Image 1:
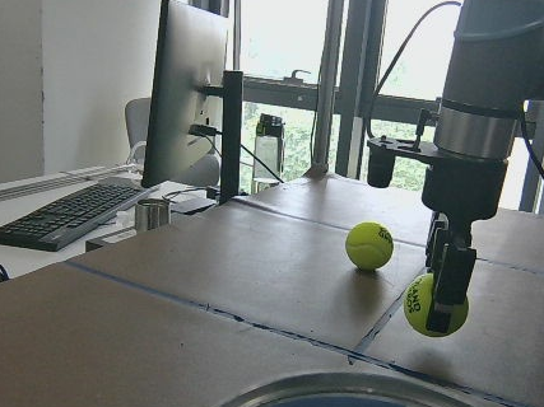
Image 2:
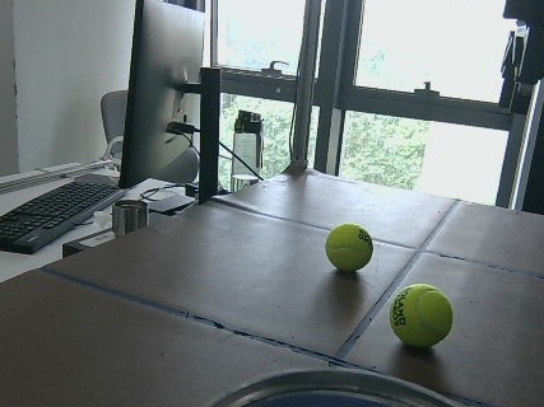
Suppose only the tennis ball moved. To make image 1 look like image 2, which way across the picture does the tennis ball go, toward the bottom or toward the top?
toward the bottom
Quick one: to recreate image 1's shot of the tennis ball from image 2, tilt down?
yes
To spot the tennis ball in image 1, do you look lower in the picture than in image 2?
no
